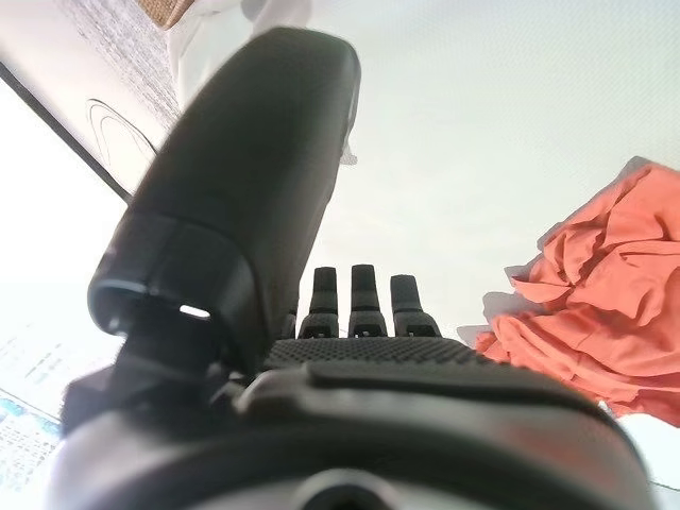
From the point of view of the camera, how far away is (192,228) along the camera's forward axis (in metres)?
0.049

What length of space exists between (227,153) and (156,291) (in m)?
0.027

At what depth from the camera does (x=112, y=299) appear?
4.7 centimetres

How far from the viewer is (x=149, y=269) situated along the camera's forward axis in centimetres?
4.7

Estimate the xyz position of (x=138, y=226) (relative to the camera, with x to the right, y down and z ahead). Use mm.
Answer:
(-27, -4, 50)

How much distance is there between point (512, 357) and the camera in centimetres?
39.9

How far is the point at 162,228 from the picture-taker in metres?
0.049

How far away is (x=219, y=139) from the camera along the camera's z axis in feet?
0.192

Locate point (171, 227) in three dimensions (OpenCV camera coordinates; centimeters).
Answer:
(-2.2, -0.4, 4.9)

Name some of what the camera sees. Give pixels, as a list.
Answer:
- garment (595, 308)

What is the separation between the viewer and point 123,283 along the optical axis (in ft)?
0.151

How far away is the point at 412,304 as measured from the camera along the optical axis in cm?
13.7
